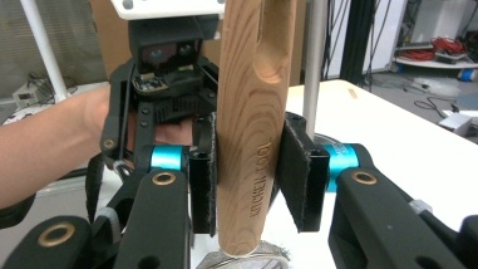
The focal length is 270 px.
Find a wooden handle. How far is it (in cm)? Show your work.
Location: (252, 157)
Opposite edges: (218, 111), (283, 116)
Span in the image = sqrt((283 - 218)^2 + (116 - 111)^2) = 65 px
Real span ≈ 2.2 cm
Distance from the camera = focal length * real span / span in the image = 270 * 2.2 / 65 = 9.1 cm
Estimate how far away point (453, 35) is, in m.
2.531
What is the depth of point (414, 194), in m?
0.338
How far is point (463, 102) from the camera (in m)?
1.941
